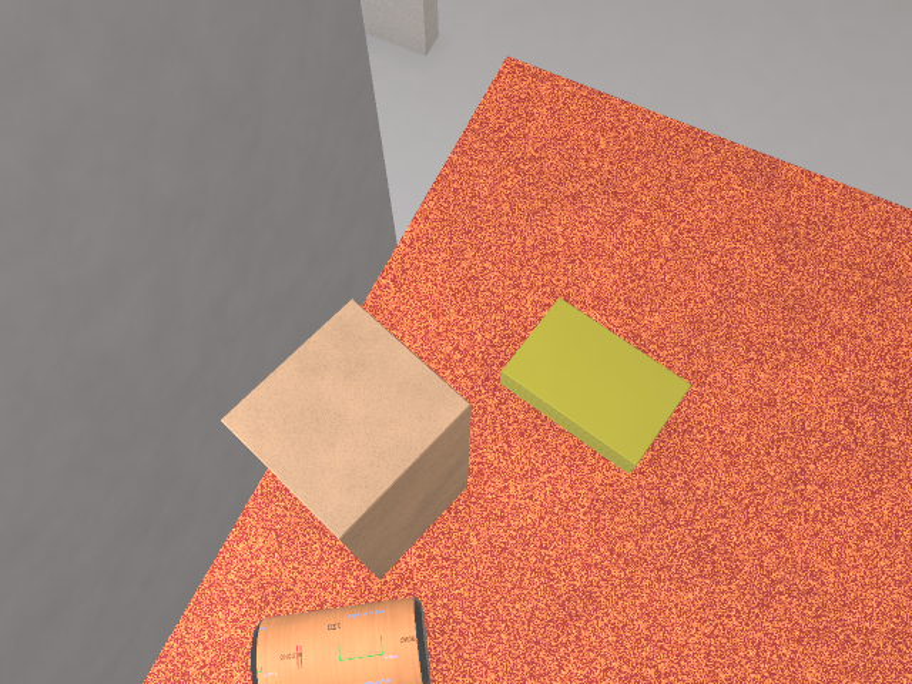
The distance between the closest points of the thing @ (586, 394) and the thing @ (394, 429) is 3 inches.
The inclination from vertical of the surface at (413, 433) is 90 degrees.
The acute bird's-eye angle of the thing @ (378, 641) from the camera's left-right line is 8 degrees.
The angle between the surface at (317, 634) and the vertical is 63 degrees.
